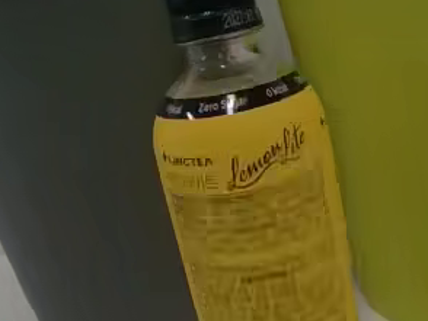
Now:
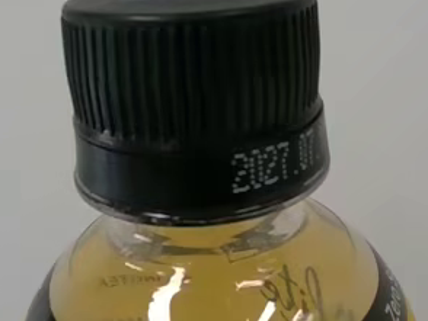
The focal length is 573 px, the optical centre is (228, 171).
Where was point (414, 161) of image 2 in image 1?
out of view
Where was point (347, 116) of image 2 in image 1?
out of view
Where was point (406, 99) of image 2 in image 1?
out of view
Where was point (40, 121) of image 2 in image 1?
out of view
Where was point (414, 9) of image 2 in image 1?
out of view
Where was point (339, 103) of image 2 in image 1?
out of view
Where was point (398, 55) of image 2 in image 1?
out of view
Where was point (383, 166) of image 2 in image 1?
out of view
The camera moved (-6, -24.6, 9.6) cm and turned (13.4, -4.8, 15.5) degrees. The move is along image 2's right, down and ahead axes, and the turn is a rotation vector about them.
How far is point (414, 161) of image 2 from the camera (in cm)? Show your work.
In image 1: out of view, so can't triangulate
Depth by eye ≈ 31.9 cm
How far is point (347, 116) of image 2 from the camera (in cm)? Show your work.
In image 1: out of view, so can't triangulate
Depth by eye ≈ 33.1 cm
